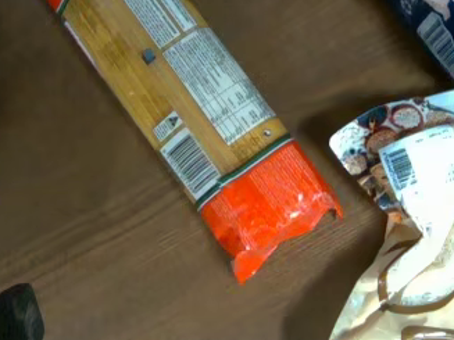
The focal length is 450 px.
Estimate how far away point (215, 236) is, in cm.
31.2
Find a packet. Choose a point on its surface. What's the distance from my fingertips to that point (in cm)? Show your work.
Where the fingertips would meet: at (263, 309), depth ≈ 9.5 cm
Packet: at (257, 190), depth ≈ 29.7 cm
Ahead = object depth - fingertip depth = 29.7 - 9.5 = 20.2 cm
Right of the fingertips ≈ -0.4 cm
Down from the fingertips ≈ -0.4 cm
Straight-line distance = √(ahead² + right² + down²) = √(20.2² + (-0.4)² + (-0.4)²) = 20.2 cm
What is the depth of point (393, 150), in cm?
28.4
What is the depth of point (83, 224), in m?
0.346
